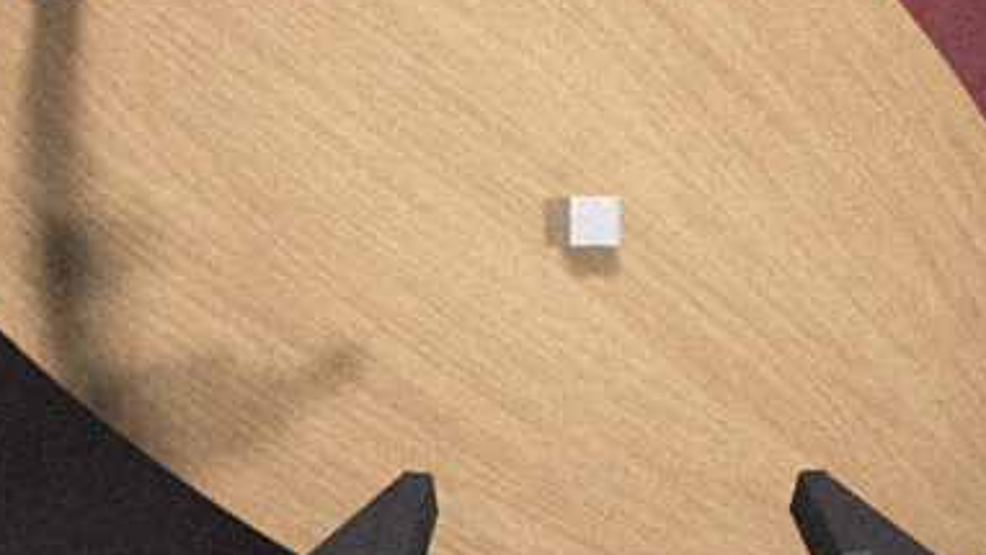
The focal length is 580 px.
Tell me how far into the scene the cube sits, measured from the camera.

34.1 centimetres

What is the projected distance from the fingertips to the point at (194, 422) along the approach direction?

18.1 centimetres

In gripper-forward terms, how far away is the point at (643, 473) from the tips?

24.4 centimetres

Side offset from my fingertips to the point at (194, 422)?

left: 25.5 centimetres

